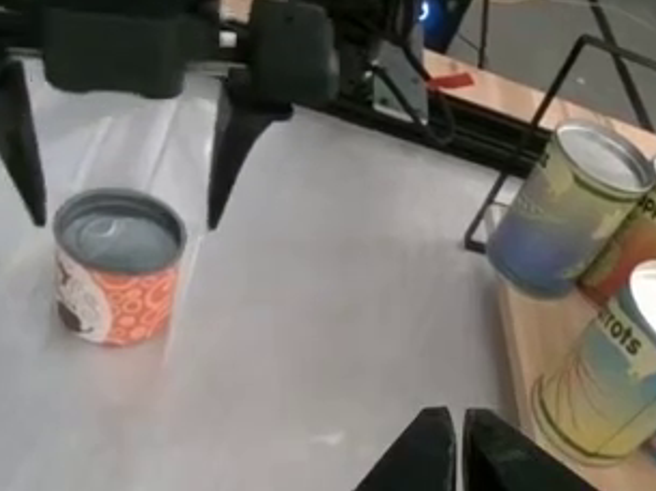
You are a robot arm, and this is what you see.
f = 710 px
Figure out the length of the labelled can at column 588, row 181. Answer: roughly 113 mm
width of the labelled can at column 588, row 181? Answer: roughly 61 mm
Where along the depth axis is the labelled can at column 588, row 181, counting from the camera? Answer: roughly 407 mm
